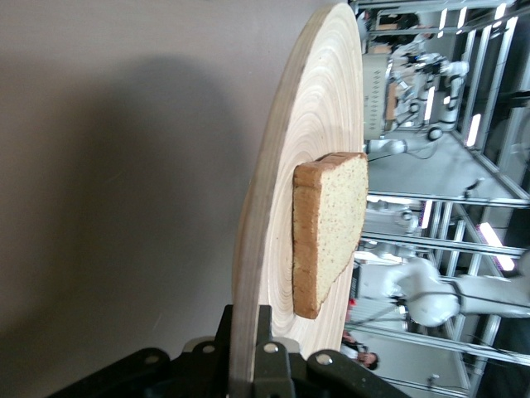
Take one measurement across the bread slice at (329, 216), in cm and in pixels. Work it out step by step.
Physical size ≈ 10.3 cm
Endpoints: (328, 293), (331, 154)
Apparent size = √((331 − 328)² + (293 − 154)²) = 139 px
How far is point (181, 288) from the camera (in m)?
0.271
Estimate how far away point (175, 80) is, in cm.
23.9
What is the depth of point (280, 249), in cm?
19.5
